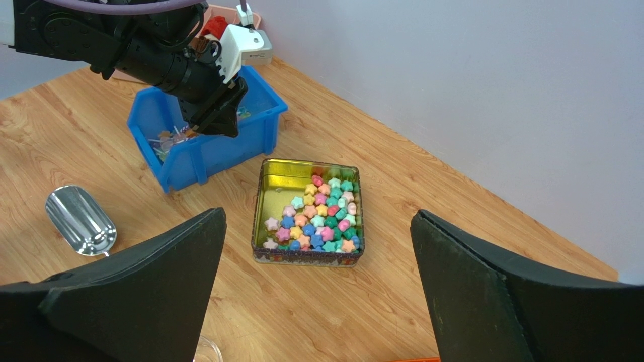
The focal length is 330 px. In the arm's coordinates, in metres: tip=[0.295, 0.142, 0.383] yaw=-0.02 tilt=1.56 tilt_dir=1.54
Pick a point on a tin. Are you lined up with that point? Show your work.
Tin: at (317, 213)
Going straight down, the gripper lands at: (276, 361)
Gap right in the image ≈ 0.053 m
Gap up in the image ≈ 0.223 m
Image right, in the arm's axes = (cos(yaw), sin(yaw)) = (cos(-0.02), sin(-0.02)) = (1.000, -0.020)
Image up, in the arm's axes = (-sin(yaw), cos(yaw)) = (0.020, 1.000)
Move = gap right * image right + gap up * image up = 0.053 * (1.000, -0.020) + 0.223 * (0.020, 1.000) = (0.057, 0.222) m
Target = tip + move = (0.295, 0.142) + (0.057, 0.222) = (0.352, 0.364) m
Length of the move = sqrt(0.057^2 + 0.222^2) = 0.229 m
Lined up (within 0.02 m)? 0.229 >= 0.02, so no
